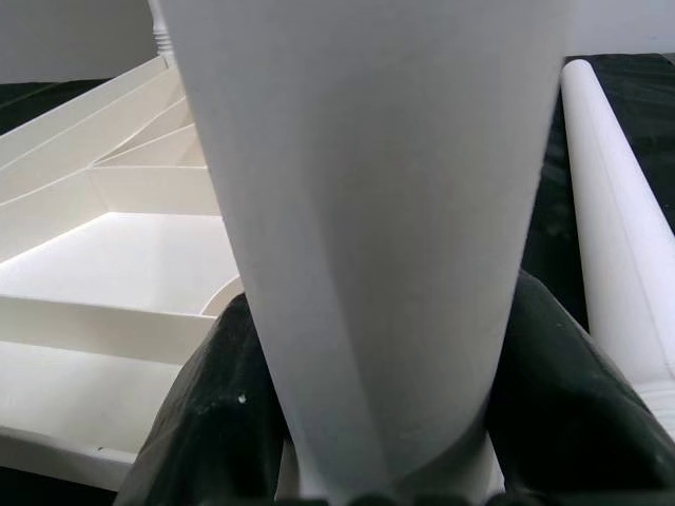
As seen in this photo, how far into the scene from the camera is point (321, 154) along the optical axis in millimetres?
54

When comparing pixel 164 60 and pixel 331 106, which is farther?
pixel 164 60

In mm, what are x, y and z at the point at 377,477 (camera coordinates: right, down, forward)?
(6, 34, 63)

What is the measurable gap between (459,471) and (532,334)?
2.4 cm

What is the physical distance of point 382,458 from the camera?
0.201 feet

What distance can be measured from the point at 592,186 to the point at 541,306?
22.1 cm

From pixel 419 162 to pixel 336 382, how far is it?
0.099 feet

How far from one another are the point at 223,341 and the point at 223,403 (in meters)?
0.011

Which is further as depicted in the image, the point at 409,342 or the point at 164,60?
the point at 164,60

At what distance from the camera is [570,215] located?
0.873 ft

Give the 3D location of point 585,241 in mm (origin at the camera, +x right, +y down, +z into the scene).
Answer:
(128, -3, 218)

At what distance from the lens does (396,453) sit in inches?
2.39

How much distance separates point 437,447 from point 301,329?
1.07 inches

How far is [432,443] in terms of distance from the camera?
0.060m

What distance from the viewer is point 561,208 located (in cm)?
27.4

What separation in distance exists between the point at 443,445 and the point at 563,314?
26mm

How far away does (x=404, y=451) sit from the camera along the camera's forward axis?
61 mm

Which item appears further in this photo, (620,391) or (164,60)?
(164,60)

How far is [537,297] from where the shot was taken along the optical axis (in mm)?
65

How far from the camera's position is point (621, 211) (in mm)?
221

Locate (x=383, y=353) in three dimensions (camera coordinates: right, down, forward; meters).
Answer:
(0.006, 0.013, 0.053)
